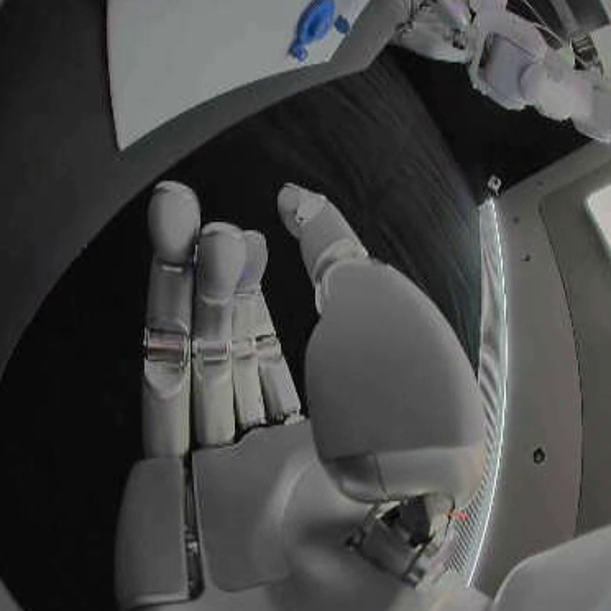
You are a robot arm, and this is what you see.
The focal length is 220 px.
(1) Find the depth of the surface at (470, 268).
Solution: around 62 in
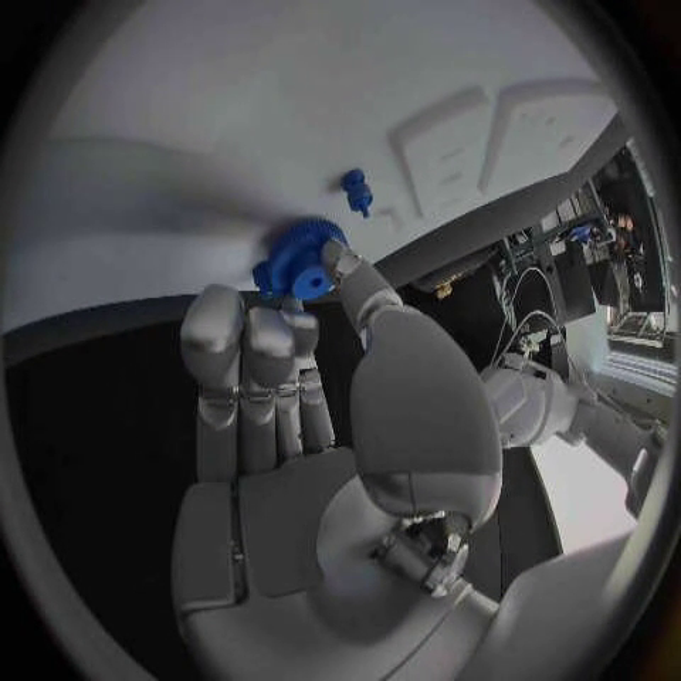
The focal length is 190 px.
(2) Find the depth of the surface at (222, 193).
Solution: around 3 in
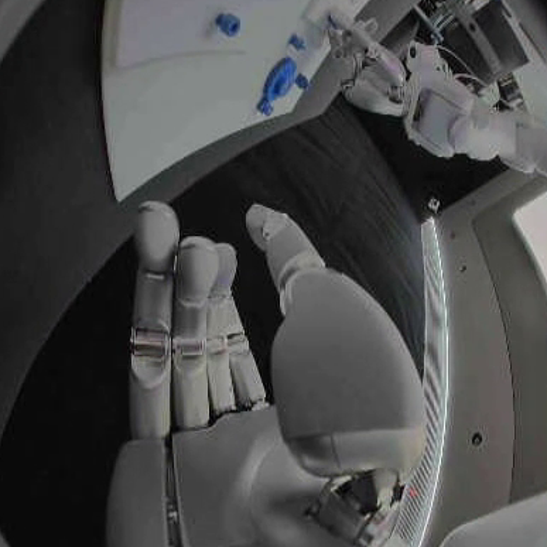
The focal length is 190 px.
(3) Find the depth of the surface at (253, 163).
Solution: around 37 in
